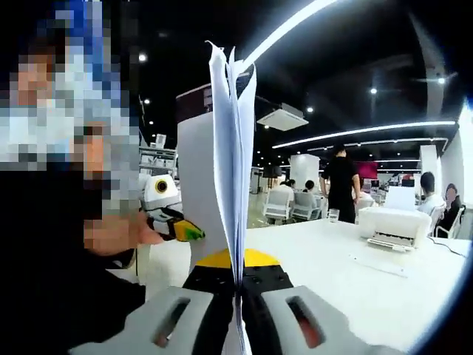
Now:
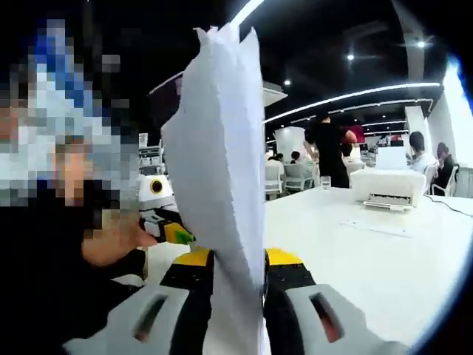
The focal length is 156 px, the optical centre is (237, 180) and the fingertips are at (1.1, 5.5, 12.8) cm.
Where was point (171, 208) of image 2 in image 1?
[175, 208]
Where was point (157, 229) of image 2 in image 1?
[165, 227]
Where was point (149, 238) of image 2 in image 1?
[155, 236]
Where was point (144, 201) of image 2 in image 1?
[149, 201]
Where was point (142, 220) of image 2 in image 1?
[150, 218]
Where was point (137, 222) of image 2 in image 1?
[147, 221]
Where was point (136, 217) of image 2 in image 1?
[146, 217]
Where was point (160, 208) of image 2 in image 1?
[165, 208]
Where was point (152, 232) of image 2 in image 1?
[161, 230]
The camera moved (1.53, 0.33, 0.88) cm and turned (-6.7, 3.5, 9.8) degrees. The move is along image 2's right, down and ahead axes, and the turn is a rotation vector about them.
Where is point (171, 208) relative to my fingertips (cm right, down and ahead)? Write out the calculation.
In image 1: (175, 208)
Lens distortion: small
With the camera's turn undone = (175, 208) rotated by (6.7, -3.5, -9.8) degrees = (169, 201)
Disparity in y = 201 - 208 = -7 px, too small to triangulate
Depth by eye ~ 26.2 cm
Right of the camera ~ -12.0 cm
Down from the camera ~ 5.2 cm
From the fingertips = (right, down, depth) - fingertips = (-12.0, 5.2, 26.2) - (1.1, 5.5, 12.8) = (-13.1, -0.3, 13.4) cm
Would the fingertips close on that exact spot? no
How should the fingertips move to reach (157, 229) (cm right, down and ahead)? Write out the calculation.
In image 1: (165, 227)
Lens distortion: too large to triangulate
Depth by eye ~ 21.2 cm
Right of the camera ~ -12.5 cm
Down from the camera ~ 7.7 cm
From the fingertips = (right, down, depth) - fingertips = (-12.5, 7.7, 21.2) - (1.1, 5.5, 12.8) = (-13.6, 2.2, 8.4) cm
Would the fingertips close on that exact spot? no
